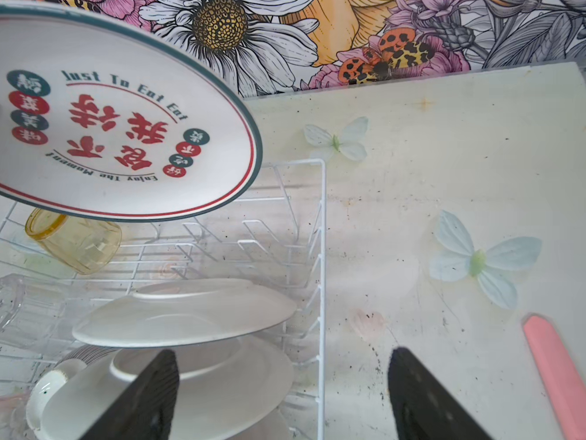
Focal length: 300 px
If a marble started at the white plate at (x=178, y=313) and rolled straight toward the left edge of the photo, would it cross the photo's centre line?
no
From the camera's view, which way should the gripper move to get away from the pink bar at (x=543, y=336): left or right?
left
